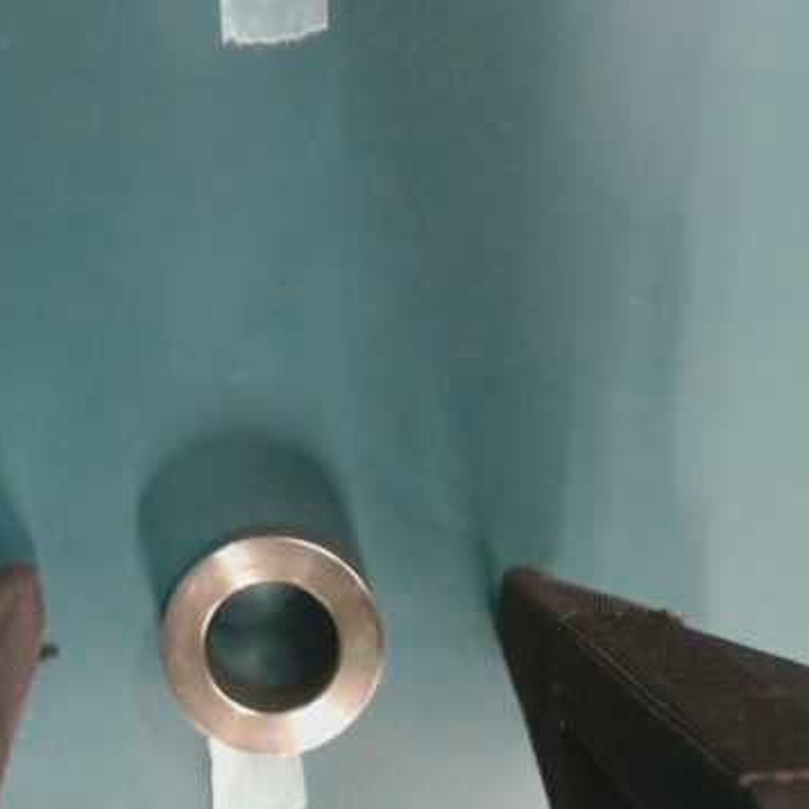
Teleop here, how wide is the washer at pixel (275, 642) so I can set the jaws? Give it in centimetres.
2.2 centimetres
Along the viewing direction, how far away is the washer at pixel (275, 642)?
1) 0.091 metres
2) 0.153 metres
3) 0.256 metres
2) 0.153 metres
